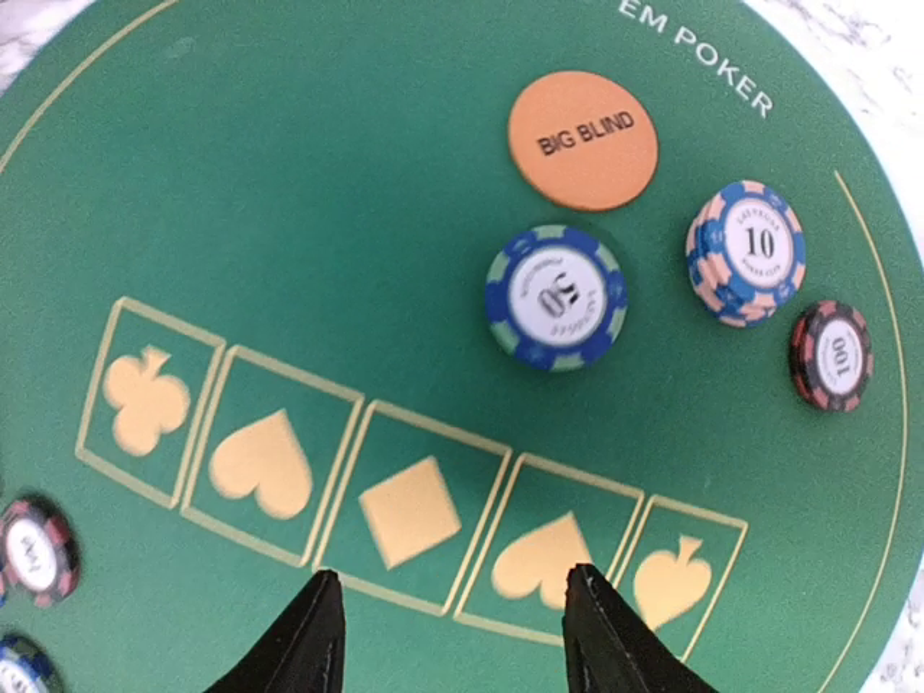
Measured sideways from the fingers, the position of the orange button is 41 mm to the right.
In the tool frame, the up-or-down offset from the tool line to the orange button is 83 mm up.
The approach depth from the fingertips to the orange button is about 96 mm.
